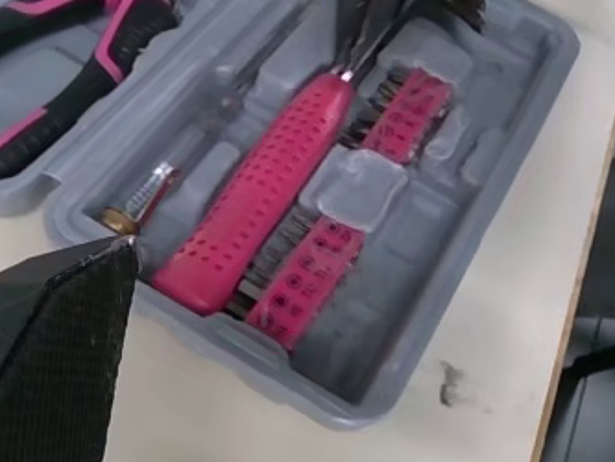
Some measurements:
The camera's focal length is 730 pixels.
estimated depth of the point at (104,26) (millimetres):
271
the point at (237,220) camera range (millimetres):
230
measured depth of the point at (446,400) (millimetres):
232
camera depth of the point at (538,389) (millimetres):
240
the point at (303,137) camera range (millimetres):
250
